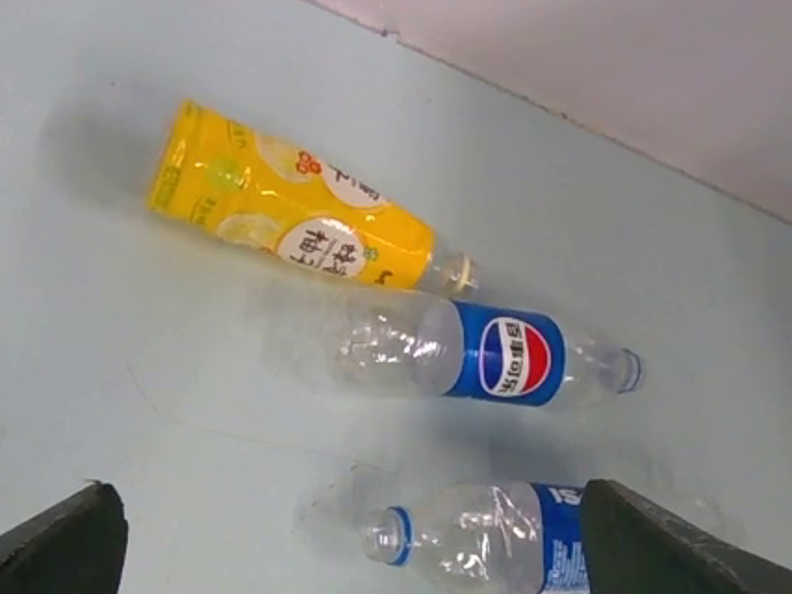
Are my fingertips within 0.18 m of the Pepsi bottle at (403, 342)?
nope

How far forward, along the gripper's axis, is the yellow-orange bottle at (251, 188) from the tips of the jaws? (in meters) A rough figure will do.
0.29

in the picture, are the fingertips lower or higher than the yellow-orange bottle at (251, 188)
lower

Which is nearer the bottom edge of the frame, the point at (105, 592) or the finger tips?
the point at (105, 592)

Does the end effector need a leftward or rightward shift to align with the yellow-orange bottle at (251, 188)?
left

